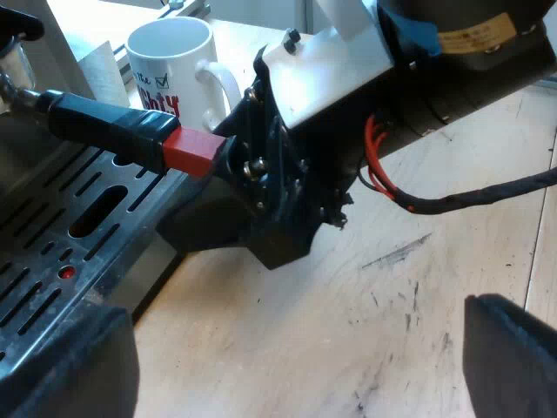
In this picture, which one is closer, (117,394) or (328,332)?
(117,394)

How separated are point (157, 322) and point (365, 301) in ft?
0.491

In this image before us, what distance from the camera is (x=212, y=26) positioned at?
2.315 feet

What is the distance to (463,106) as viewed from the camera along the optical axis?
21.2cm

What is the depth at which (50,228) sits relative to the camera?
373 mm

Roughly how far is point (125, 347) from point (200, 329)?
268mm

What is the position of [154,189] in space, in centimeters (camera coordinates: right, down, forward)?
(-9.8, -2.5, 39.6)

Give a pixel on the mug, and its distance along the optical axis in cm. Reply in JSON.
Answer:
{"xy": [170, 70], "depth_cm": 46.7}

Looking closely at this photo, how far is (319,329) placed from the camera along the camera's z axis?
36.8 cm

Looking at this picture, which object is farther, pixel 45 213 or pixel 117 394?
pixel 45 213

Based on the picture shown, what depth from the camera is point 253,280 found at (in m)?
0.401

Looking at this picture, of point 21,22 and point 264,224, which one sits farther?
point 21,22

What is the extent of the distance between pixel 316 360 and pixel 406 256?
0.114 m

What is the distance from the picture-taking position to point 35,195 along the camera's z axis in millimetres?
399

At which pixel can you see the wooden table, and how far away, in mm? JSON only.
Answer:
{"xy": [392, 296], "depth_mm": 384}

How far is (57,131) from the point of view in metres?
0.298

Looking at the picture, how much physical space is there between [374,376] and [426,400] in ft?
0.111

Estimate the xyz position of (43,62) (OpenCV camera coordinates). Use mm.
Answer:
(-185, -122, 406)

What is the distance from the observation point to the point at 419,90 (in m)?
0.209
